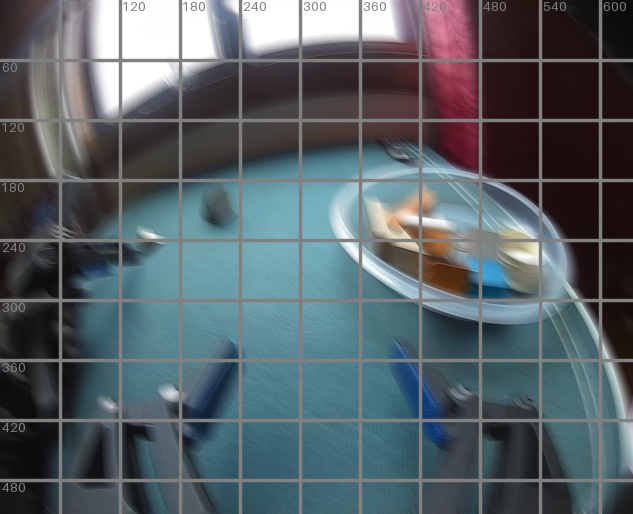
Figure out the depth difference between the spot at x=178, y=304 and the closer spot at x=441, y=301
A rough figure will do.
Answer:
Approximately 3 inches.
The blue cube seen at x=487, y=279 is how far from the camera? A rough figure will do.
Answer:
Roughly 5 inches.
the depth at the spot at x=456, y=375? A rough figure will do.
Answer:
The camera is 5 inches from the spot at x=456, y=375.
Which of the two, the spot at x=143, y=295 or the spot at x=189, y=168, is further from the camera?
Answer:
The spot at x=189, y=168 sits farther back.
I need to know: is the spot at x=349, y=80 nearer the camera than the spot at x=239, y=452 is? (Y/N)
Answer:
N
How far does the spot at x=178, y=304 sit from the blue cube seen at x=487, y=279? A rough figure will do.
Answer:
About 10 inches.
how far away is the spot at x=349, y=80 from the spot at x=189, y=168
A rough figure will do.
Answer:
18 inches
